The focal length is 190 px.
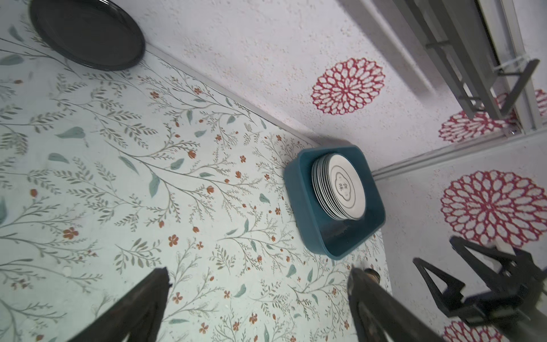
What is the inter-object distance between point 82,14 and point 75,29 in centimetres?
3.5

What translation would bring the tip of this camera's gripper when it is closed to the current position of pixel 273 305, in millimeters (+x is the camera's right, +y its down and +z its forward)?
(34, 201, 283)

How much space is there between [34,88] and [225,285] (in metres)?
0.41

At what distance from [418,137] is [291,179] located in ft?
1.61

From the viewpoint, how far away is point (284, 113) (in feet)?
1.90

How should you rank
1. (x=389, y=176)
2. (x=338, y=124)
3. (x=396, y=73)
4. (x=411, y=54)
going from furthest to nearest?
(x=389, y=176)
(x=338, y=124)
(x=396, y=73)
(x=411, y=54)

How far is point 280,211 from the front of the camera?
459 millimetres

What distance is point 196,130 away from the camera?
39.8 cm

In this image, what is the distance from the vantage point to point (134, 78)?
14.11 inches

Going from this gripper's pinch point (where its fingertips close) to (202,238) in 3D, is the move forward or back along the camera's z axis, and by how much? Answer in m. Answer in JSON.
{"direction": "forward", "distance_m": 0.245}

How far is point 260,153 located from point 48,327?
41.5 cm

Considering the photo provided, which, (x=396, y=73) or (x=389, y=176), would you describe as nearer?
(x=396, y=73)

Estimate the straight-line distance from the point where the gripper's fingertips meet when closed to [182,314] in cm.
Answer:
27.4

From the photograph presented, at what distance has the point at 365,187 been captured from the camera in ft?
2.12

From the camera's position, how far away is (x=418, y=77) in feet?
1.46

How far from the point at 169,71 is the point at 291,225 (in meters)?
0.42

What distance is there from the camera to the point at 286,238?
1.457 feet

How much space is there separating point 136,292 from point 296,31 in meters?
0.45

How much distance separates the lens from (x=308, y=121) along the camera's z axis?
1.978ft

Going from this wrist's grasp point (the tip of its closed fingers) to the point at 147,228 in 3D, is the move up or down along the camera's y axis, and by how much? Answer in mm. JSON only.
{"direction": "down", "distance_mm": 34}

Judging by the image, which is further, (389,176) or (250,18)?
(389,176)

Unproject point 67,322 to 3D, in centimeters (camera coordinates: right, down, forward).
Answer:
(-22.4, 17.0, 22.5)

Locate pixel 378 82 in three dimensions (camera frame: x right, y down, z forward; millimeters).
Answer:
(299, -200, 467)

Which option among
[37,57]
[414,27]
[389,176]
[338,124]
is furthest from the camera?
[389,176]

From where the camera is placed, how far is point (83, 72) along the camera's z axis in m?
0.31

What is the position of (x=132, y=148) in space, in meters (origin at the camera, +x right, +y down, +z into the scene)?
(-0.209, -0.034, 0.320)

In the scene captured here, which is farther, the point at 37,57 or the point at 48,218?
the point at 37,57
